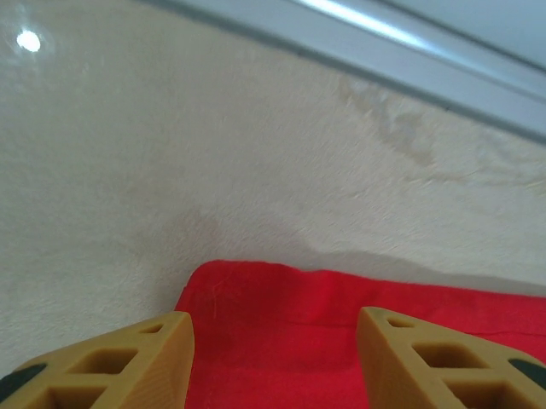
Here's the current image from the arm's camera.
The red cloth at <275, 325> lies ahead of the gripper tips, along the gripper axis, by 2.0 centimeters.
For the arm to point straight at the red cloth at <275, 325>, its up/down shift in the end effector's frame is 2.2 centimeters down.
